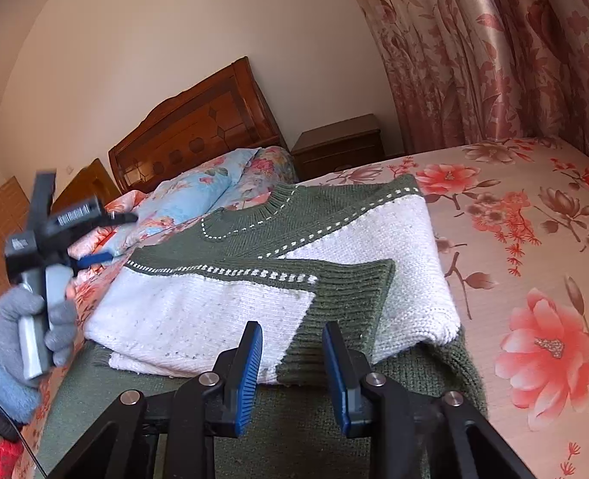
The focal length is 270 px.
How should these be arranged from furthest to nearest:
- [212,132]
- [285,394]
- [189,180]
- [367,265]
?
1. [212,132]
2. [189,180]
3. [367,265]
4. [285,394]

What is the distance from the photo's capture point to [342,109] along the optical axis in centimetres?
143.5

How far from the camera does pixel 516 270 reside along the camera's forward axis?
0.449ft

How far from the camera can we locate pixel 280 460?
0.099 metres

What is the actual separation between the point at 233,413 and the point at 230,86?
1.693 m

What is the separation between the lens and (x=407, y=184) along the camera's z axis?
0.211 meters

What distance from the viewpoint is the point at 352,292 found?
0.150 m

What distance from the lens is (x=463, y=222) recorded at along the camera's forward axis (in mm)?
194

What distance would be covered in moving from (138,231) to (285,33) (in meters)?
1.316

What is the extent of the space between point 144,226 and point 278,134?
1.003 meters

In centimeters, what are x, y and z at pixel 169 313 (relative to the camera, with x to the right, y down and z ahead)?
(-11.4, 6.6, 21.5)

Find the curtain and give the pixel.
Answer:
(512, 44)

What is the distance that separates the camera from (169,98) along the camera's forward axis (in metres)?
1.526

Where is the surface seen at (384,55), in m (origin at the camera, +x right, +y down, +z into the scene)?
(0.433, -0.898, 0.998)

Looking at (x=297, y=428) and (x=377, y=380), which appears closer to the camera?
(x=377, y=380)

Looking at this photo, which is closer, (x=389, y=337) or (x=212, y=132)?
(x=389, y=337)

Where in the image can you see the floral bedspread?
[533,233]

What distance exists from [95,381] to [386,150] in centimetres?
167.8

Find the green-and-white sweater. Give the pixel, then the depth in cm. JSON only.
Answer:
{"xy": [220, 310], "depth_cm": 19.3}

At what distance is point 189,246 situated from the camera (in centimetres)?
32.5
